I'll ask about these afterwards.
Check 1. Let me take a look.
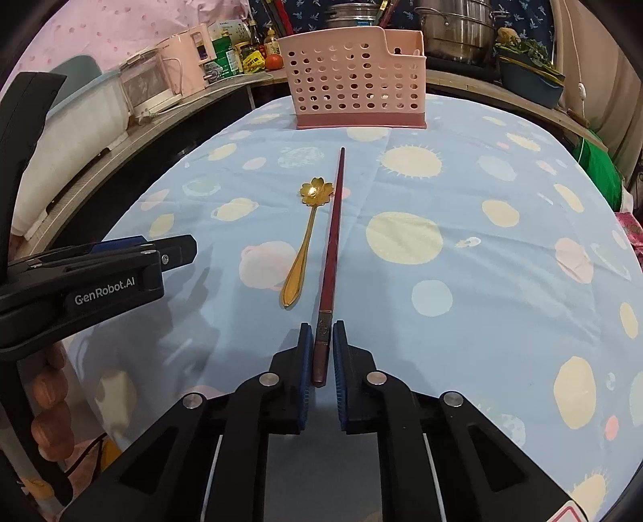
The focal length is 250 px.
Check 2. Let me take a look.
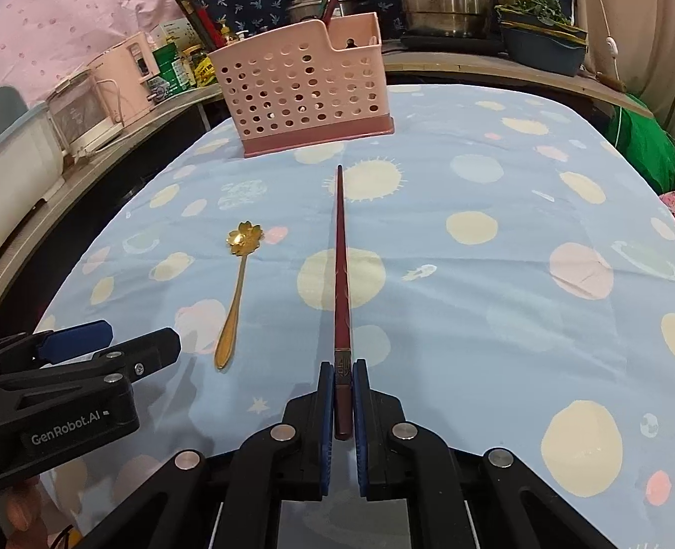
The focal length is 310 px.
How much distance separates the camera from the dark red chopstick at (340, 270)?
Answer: Along the camera's viewing axis, the dark red chopstick at (340, 270) is 170 mm out.
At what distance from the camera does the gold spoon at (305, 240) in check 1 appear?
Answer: Along the camera's viewing axis, the gold spoon at (305, 240) in check 1 is 174 mm out.
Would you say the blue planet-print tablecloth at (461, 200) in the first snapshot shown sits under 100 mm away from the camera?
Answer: no
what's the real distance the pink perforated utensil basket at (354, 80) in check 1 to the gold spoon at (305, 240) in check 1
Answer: The pink perforated utensil basket at (354, 80) in check 1 and the gold spoon at (305, 240) in check 1 are 231 mm apart.
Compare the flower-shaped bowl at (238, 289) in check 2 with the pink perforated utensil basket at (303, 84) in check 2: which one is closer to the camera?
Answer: For the flower-shaped bowl at (238, 289) in check 2 versus the pink perforated utensil basket at (303, 84) in check 2, closer to the camera is the flower-shaped bowl.
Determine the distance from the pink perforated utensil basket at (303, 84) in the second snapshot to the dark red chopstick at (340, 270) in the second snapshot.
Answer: Measured in 3D, the distance from the pink perforated utensil basket at (303, 84) in the second snapshot to the dark red chopstick at (340, 270) in the second snapshot is 230 mm.
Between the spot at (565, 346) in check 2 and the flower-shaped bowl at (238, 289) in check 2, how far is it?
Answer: The vector from the flower-shaped bowl at (238, 289) in check 2 to the spot at (565, 346) in check 2 has a length of 196 mm.
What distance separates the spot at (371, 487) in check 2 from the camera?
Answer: The picture puts the spot at (371, 487) in check 2 at a depth of 58 mm.
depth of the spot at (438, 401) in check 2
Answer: From the lens, the spot at (438, 401) in check 2 is about 122 mm away.
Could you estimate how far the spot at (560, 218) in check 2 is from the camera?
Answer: The spot at (560, 218) in check 2 sits 179 mm from the camera.
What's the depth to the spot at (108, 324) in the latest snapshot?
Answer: The z-distance from the camera to the spot at (108, 324) in the latest snapshot is 166 mm.
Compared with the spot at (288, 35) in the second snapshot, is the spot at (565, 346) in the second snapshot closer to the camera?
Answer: yes
